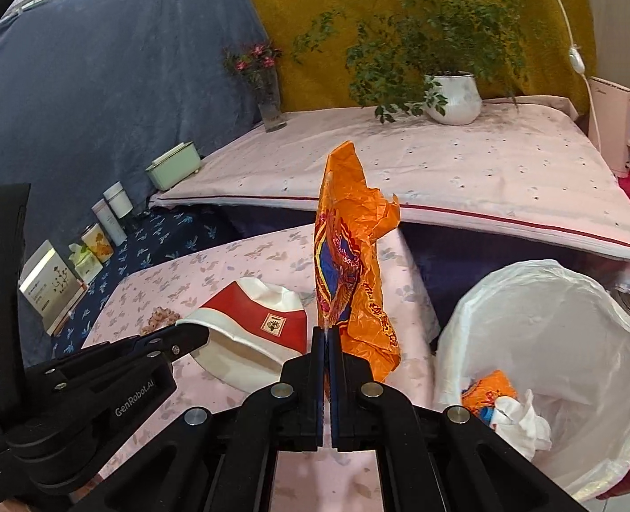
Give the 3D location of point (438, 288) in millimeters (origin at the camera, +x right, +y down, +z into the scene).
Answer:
(314, 82, 651)

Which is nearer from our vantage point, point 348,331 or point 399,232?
point 348,331

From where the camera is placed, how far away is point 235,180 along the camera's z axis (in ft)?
2.120

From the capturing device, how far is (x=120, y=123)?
2.495 feet

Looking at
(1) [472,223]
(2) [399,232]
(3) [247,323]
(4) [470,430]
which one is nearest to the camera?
(4) [470,430]

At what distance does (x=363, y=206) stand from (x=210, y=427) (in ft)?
0.432

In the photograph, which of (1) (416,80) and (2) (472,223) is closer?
(2) (472,223)

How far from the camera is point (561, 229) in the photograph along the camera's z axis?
0.251 meters

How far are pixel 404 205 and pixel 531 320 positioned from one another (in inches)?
9.58

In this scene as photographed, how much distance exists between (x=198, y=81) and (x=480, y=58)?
3.432ft

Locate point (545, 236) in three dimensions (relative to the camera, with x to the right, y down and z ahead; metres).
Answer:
(0.301, -0.030, 0.269)

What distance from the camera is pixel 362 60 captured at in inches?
23.82

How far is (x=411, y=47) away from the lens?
53.5 centimetres

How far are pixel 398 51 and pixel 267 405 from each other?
2.645 feet

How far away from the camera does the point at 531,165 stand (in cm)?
36.8

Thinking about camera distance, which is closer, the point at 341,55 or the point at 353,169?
the point at 353,169

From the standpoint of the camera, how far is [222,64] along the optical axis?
0.953 metres

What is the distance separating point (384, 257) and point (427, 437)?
308 millimetres

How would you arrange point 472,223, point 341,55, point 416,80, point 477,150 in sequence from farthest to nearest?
point 341,55 → point 416,80 → point 477,150 → point 472,223

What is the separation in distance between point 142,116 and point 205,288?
2.851 feet

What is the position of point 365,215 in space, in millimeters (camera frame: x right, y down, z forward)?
(28, -23, 153)

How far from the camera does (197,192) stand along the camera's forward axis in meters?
0.724

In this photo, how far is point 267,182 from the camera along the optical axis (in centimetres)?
56.5
